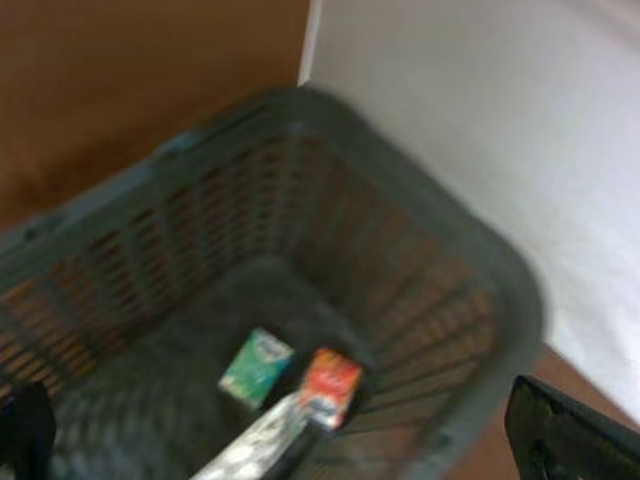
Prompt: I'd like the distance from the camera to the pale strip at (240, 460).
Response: 0.430 metres

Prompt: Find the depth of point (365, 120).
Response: 0.418 metres

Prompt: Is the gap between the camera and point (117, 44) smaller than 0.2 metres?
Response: no

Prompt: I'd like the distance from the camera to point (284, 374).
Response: 0.534 metres

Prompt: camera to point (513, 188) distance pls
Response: 0.574 metres

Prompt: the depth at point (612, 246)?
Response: 0.529 metres

